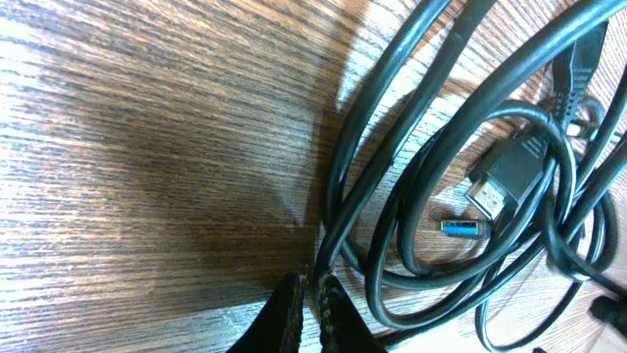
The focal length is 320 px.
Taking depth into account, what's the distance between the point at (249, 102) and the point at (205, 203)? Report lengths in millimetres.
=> It comes to 25 millimetres.
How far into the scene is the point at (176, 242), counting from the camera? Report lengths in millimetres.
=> The point at (176, 242) sits about 73 millimetres away.
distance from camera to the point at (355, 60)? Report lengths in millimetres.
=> Estimated at 82 millimetres.
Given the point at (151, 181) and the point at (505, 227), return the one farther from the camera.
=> The point at (505, 227) lies farther out.
